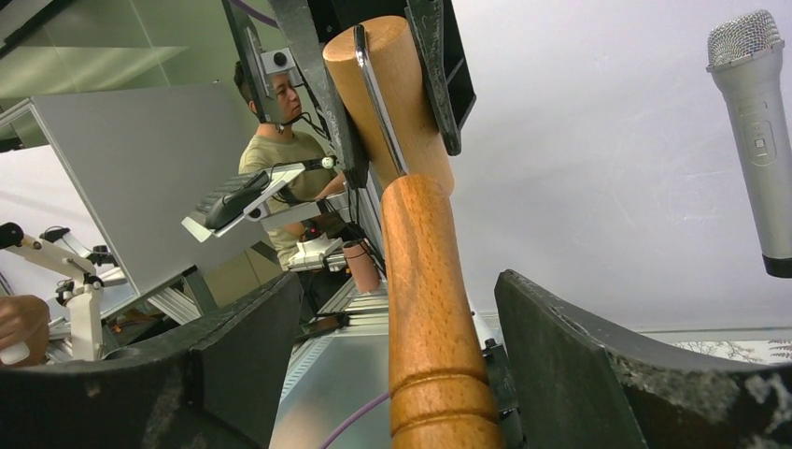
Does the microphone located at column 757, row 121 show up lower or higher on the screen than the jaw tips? Higher.
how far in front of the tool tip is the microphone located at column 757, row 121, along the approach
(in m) ~0.201 metres.
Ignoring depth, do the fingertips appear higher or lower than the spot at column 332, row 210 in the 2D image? Lower.
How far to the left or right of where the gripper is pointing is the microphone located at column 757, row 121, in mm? 299 millimetres to the right.
